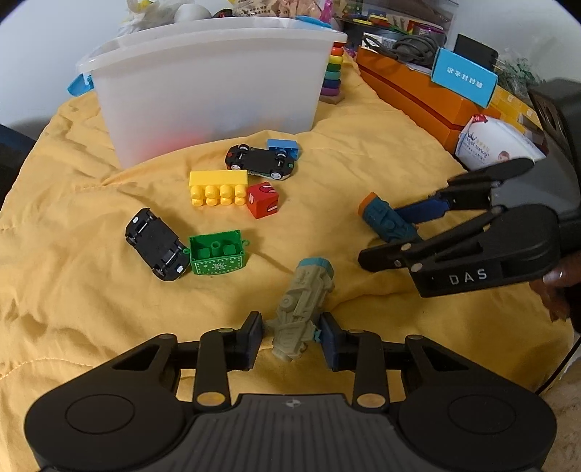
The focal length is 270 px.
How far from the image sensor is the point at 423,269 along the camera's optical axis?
125 mm

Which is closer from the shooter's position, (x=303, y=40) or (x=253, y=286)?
(x=253, y=286)

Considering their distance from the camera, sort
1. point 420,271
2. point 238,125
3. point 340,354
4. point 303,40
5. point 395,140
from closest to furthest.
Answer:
1. point 340,354
2. point 420,271
3. point 303,40
4. point 238,125
5. point 395,140

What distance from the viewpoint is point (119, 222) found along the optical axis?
0.187m

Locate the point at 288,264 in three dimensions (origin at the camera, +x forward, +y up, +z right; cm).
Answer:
(18.7, -0.5, -0.1)

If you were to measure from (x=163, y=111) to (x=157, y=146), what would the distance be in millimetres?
39

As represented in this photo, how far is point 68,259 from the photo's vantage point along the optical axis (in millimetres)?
160

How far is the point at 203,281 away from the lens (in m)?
0.172

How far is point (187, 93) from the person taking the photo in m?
0.202

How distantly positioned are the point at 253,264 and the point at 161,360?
0.370 feet

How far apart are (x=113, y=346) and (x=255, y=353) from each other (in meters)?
0.093

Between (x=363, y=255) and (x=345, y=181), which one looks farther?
(x=345, y=181)

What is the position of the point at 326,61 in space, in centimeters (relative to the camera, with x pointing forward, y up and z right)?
(23.1, 21.0, 3.8)

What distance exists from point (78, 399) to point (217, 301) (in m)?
0.119

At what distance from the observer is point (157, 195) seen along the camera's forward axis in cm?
21.2

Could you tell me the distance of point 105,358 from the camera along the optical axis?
0.125 m

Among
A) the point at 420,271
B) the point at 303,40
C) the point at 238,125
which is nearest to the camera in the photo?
the point at 420,271

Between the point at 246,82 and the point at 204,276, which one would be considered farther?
the point at 246,82

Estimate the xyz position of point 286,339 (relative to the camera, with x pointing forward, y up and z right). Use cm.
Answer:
(13.3, -4.1, -0.2)

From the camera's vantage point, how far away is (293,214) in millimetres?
216

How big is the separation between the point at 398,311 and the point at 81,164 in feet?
1.167

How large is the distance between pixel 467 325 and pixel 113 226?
0.285 metres

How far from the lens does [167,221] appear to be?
197 mm
